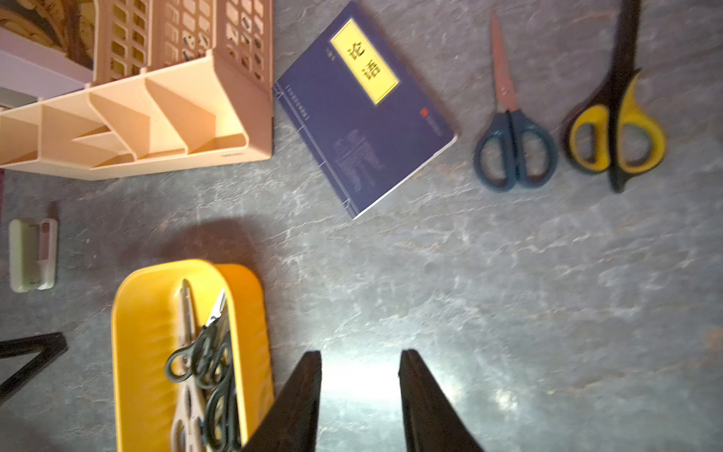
Question: For an observer opposite the camera and looking at it, does the blue scissors @ x=513, y=124 appear to the right of the dark blue book?
Answer: no

Question: Swinging the camera left or right would put the blue scissors @ x=513, y=124 farther from the centre of view. Which is it?
Answer: left

Question: To line the dark blue book up vertically with the yellow-black scissors @ x=611, y=110 in the picture, must the dark blue book slide to the left?
Answer: no

